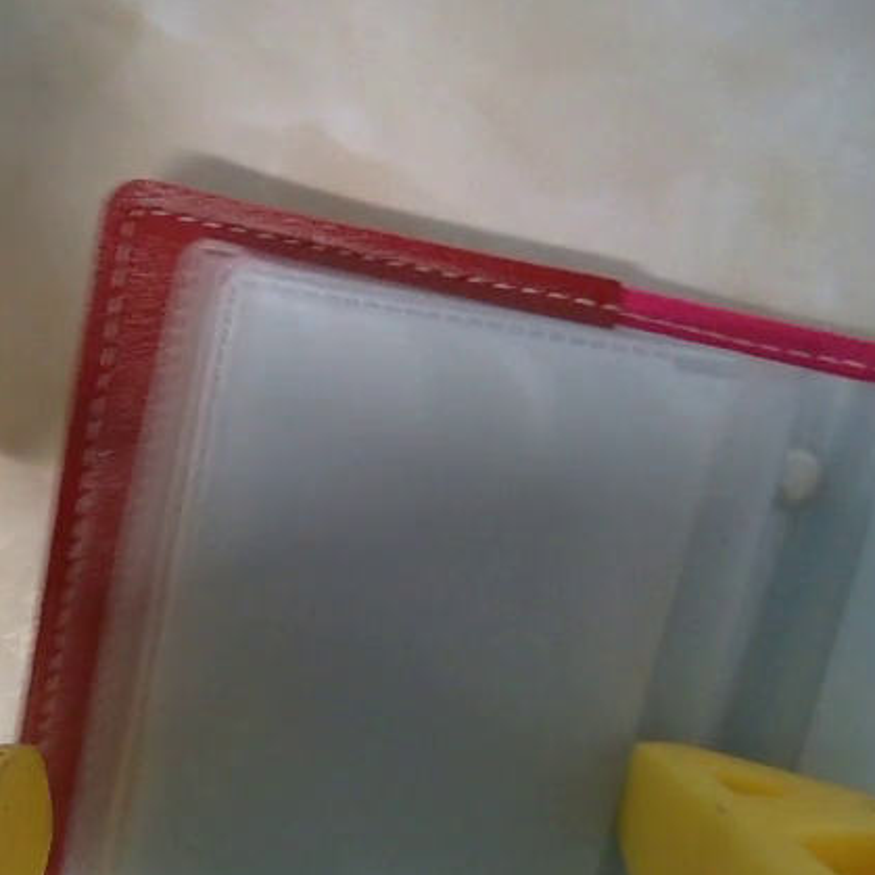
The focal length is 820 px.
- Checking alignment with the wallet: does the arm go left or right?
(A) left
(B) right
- B
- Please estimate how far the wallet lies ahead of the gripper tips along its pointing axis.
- 15 mm.
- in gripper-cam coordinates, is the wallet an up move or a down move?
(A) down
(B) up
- B
